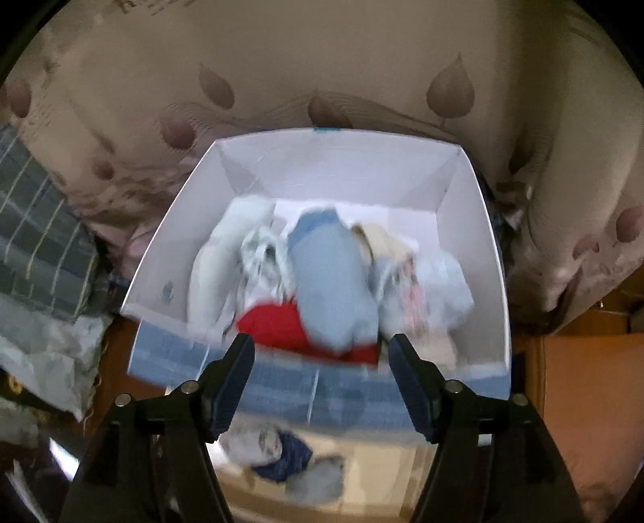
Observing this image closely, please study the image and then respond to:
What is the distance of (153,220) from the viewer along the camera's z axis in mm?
588

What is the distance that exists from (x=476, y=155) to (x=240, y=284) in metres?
0.353

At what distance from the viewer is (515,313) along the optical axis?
50.1 cm

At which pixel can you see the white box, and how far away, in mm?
(479, 225), 178 mm

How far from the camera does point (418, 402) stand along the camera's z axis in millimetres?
73

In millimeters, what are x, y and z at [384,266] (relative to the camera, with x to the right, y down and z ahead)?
(47, -5, 180)

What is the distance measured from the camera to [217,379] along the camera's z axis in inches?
3.02

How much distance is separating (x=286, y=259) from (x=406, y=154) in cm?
17.5

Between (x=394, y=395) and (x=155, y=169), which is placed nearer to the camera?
(x=394, y=395)

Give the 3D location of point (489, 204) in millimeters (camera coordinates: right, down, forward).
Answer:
(265, -107, 316)

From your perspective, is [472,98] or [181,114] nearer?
[472,98]

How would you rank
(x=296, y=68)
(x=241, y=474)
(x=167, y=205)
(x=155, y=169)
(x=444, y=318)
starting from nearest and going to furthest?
(x=444, y=318), (x=296, y=68), (x=241, y=474), (x=155, y=169), (x=167, y=205)

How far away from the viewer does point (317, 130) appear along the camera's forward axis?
23.9cm

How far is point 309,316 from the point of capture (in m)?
0.162

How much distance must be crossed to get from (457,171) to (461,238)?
0.260ft

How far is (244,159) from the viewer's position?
0.284m

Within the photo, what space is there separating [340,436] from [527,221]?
331 mm

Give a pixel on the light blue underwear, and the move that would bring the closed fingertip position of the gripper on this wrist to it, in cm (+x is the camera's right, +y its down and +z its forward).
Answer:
[330,282], offset (0.5, -3.0, 2.8)

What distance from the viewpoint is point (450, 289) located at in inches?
5.99
